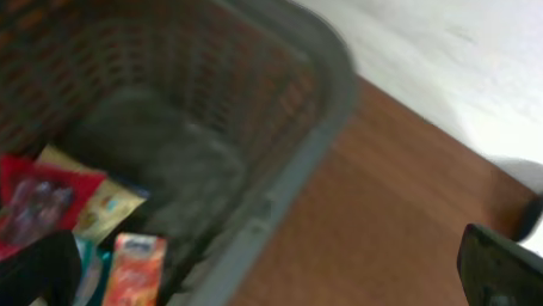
The correct sideways move for the gripper to line up with the yellow packet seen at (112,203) is to the left.
Vertical direction in the photo, the yellow packet to the small orange card: down.
Direction to move the gripper sideways, toward the small orange card: left.
